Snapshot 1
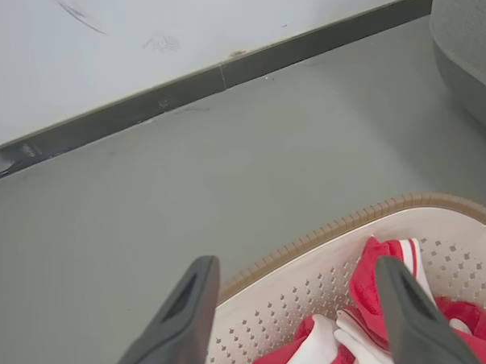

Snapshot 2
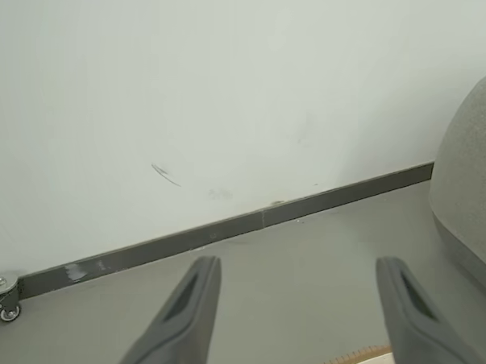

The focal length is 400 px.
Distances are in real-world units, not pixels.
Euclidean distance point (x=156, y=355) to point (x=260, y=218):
761 mm
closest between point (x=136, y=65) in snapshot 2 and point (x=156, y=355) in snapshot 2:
point (x=156, y=355) in snapshot 2
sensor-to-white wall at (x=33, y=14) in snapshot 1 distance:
568 mm
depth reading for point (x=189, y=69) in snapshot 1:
696 mm
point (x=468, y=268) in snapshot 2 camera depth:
582 mm
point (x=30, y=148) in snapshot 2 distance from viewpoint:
662 mm
